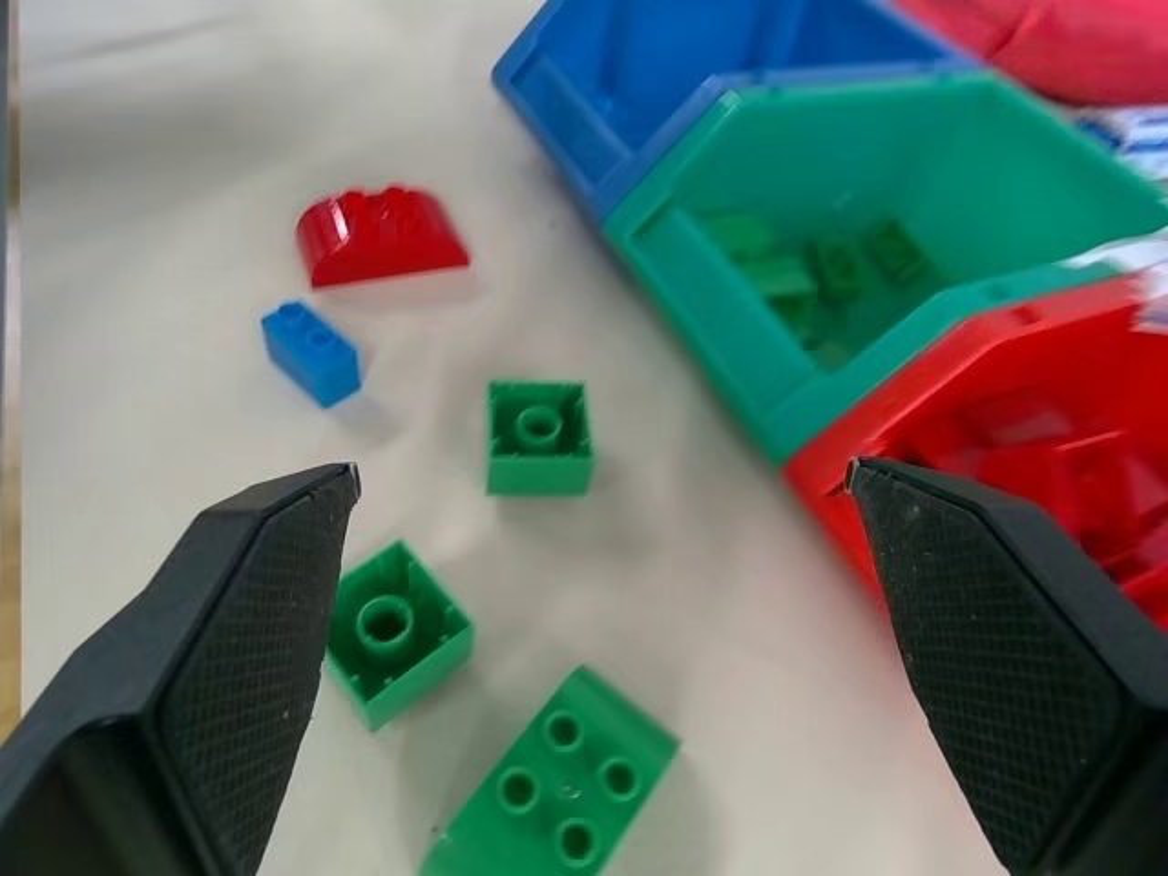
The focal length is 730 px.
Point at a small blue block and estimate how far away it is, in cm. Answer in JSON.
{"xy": [311, 351], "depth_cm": 22.2}
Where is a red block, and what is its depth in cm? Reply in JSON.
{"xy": [358, 236], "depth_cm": 26.1}
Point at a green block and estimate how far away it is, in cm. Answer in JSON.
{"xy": [398, 634], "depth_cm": 17.0}
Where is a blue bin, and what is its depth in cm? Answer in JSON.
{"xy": [606, 77], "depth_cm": 33.9}
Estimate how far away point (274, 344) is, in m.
0.228
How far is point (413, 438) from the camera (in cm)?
22.9
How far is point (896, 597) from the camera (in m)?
0.092
